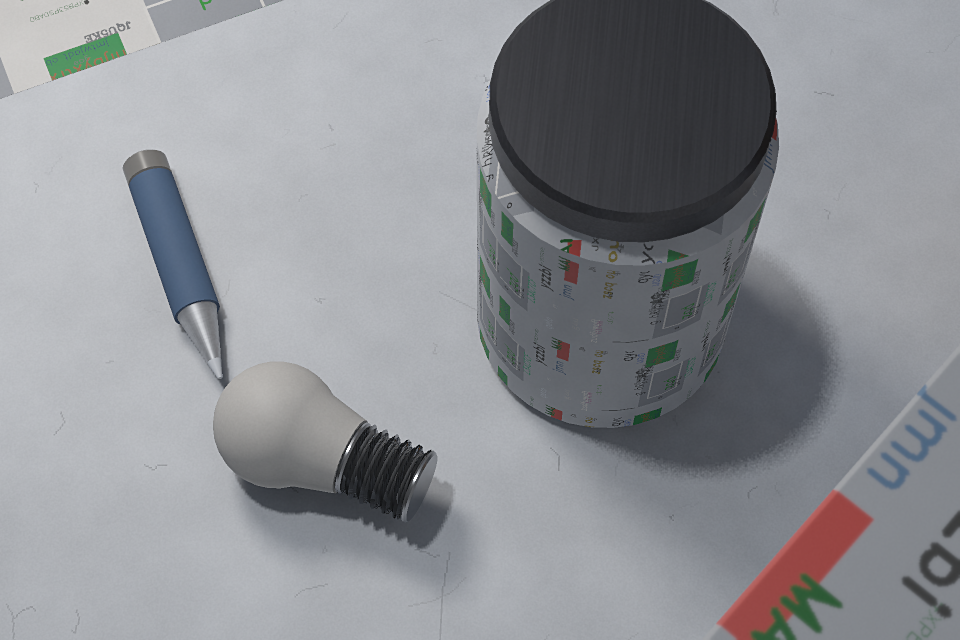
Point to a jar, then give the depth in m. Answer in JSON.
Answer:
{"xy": [618, 202], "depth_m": 0.465}

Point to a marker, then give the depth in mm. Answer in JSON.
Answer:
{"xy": [175, 251], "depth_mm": 603}

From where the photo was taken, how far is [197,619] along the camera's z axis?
0.562m

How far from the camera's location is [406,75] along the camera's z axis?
2.152ft

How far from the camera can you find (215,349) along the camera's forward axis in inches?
23.35

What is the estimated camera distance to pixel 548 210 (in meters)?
0.474

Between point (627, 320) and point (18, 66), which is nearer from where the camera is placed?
point (627, 320)

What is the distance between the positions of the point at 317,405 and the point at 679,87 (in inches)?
6.35

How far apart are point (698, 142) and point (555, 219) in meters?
0.045

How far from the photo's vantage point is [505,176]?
0.487m

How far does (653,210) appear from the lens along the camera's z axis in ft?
1.523

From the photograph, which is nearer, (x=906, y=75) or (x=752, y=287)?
(x=752, y=287)

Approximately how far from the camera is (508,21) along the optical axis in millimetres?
667

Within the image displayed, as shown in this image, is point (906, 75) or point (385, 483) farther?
point (906, 75)

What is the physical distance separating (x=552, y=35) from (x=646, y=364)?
0.113 metres

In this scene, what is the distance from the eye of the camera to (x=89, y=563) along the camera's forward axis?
0.571 metres

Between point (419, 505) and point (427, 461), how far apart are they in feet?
0.073

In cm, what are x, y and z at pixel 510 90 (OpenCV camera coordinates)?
(0.9, -6.4, 48.1)

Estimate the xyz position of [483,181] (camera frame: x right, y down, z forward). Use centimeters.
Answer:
(0.1, -4.0, 49.9)
